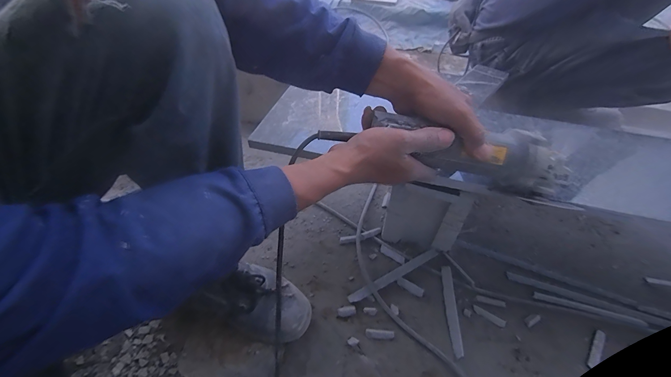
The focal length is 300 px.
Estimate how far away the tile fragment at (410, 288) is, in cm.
57.6
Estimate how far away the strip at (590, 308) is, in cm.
56.7
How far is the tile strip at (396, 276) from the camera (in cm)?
58.8
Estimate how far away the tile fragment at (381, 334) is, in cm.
52.6
